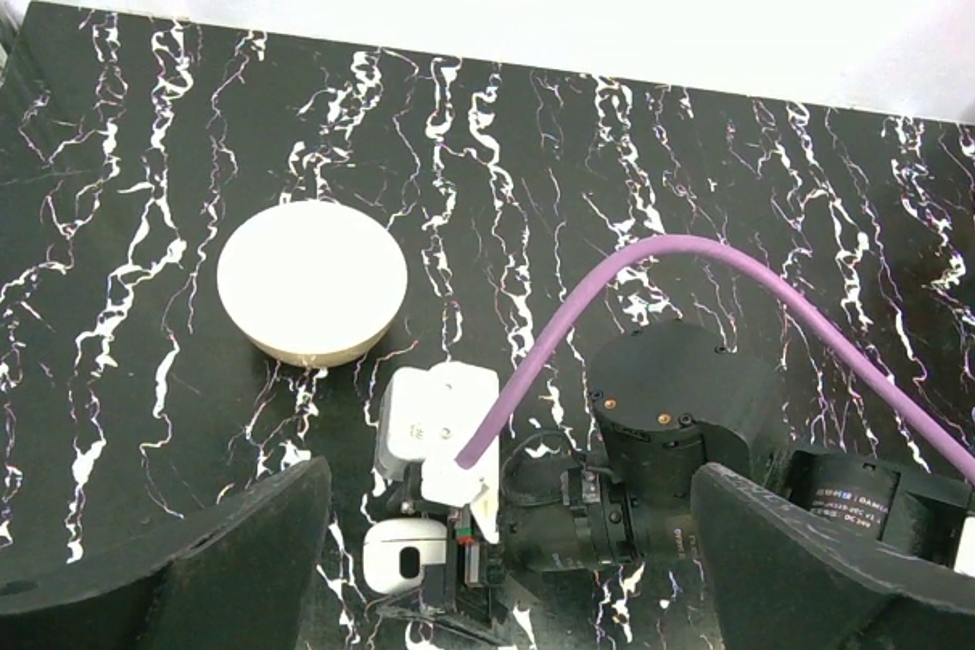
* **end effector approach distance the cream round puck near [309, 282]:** 9.0in
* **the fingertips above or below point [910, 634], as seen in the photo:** above
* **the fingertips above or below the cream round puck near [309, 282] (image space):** below
